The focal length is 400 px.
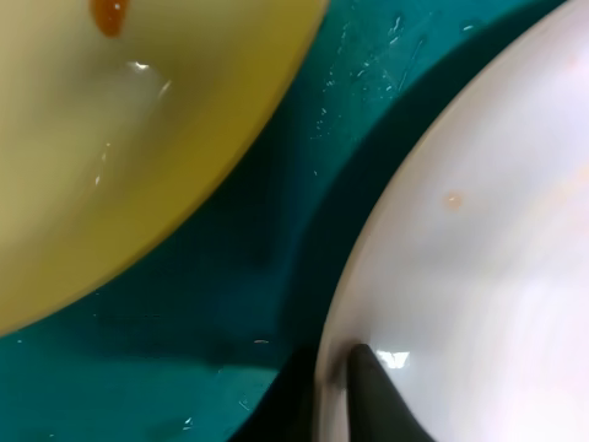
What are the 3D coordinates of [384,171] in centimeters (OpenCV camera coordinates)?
(2.0, -1.1, 8.5)

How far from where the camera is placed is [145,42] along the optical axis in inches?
2.99

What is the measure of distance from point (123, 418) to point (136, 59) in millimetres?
83

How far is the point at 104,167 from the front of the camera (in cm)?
8.0

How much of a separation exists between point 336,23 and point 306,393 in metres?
0.072

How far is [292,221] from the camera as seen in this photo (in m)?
0.089

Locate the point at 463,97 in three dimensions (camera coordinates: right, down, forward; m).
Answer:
(0.035, -0.026, 0.081)

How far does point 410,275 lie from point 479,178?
26mm

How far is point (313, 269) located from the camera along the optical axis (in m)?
0.092

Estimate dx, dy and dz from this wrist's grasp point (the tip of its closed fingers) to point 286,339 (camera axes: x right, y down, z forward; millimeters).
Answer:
(-10, -5, 2)

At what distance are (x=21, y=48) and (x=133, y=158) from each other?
0.084ft

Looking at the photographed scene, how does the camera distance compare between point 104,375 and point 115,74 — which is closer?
point 115,74

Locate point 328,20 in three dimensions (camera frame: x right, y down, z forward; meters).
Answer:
(0.007, -0.040, 0.078)

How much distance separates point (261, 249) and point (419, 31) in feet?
0.185

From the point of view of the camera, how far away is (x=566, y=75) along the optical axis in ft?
0.258

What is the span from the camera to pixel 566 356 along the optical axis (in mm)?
97

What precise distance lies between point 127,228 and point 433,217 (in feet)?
0.206

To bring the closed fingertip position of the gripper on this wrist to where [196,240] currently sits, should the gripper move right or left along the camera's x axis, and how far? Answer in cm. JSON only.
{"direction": "left", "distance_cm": 3.0}

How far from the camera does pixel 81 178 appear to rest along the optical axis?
0.080m

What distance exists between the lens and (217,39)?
0.248 feet

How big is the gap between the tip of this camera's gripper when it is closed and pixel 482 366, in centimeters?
3.9

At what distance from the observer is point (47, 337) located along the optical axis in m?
0.095
